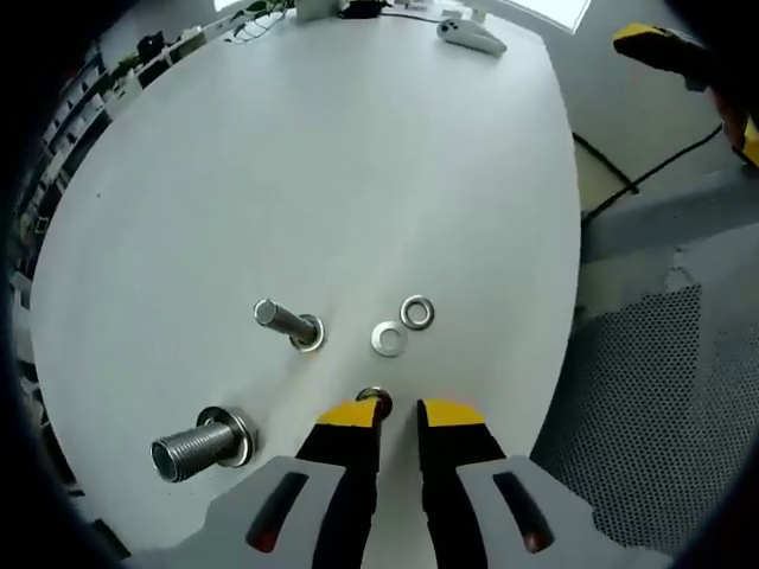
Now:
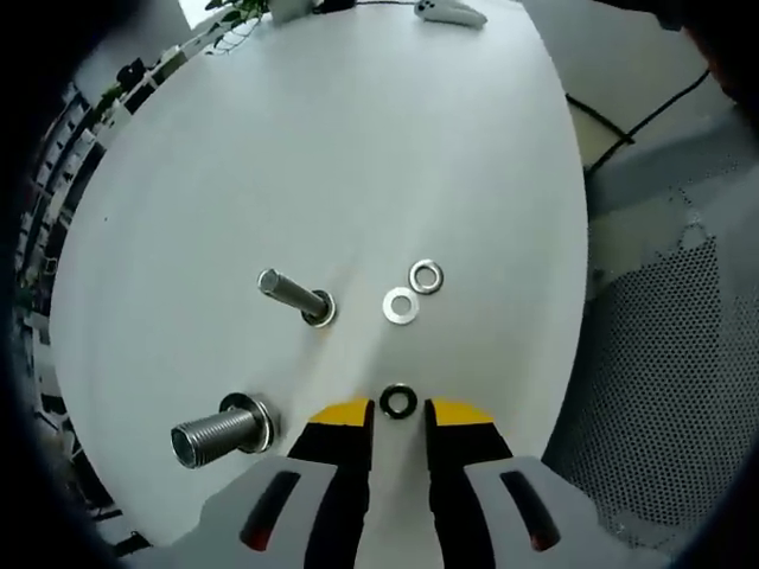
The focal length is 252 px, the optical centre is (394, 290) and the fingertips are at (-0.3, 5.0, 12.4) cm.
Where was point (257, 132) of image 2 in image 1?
[263, 133]
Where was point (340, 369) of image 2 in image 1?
[324, 393]
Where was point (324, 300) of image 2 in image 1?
[313, 326]
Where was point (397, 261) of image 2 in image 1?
[387, 292]
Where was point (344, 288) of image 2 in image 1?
[333, 315]
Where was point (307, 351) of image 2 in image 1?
[292, 372]
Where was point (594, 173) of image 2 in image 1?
[592, 220]
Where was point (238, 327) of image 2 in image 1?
[222, 339]
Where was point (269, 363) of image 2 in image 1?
[251, 379]
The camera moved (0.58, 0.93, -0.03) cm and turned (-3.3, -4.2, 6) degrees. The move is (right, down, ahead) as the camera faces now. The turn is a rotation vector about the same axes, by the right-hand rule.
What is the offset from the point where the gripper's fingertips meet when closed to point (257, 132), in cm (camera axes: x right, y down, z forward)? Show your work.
In image 1: (263, 133)
Lens distortion: too large to triangulate
Depth by eye ≈ 18.0 cm
Right of the camera ≈ -13.1 cm
Down from the camera ≈ -15.2 cm
From the fingertips = (right, down, depth) - fingertips = (-13.1, -15.2, 18.0) - (-0.3, 5.0, 12.4) = (-12.8, -20.2, 5.6) cm
Is that point where the fingertips would close? no
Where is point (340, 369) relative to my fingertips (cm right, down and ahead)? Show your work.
In image 1: (324, 393)
Lens distortion: too large to triangulate
Depth by eye ≈ 13.2 cm
Right of the camera ≈ -2.9 cm
Down from the camera ≈ 4.3 cm
From the fingertips = (right, down, depth) - fingertips = (-2.9, 4.3, 13.2) - (-0.3, 5.0, 12.4) = (-2.6, -0.7, 0.8) cm
Is that point where the fingertips would close? maybe
